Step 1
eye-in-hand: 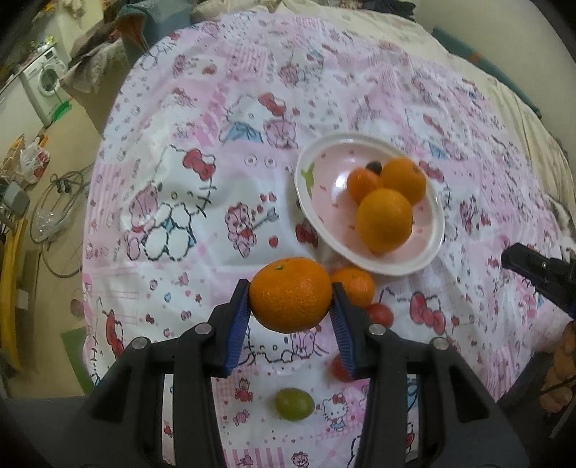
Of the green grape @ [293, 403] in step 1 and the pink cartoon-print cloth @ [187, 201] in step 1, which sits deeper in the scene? The pink cartoon-print cloth.
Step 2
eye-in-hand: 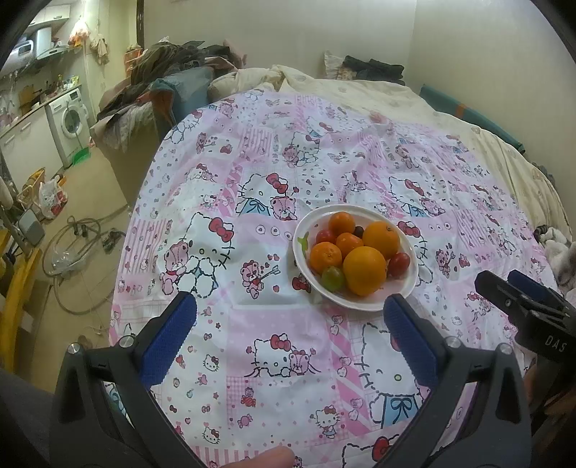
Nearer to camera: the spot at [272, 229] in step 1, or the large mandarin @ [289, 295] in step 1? The large mandarin @ [289, 295] in step 1.
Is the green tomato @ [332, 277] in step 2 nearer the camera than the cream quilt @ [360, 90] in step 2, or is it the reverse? The green tomato.
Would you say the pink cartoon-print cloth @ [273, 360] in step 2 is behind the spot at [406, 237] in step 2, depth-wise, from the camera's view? No.
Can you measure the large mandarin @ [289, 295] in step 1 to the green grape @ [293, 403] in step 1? 11.0cm.
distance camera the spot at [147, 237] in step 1 18.5cm.
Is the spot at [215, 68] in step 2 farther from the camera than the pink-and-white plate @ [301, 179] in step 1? Yes.
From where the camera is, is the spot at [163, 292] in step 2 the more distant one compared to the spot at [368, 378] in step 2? Yes.
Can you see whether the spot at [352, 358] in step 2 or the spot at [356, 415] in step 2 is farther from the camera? The spot at [352, 358] in step 2.
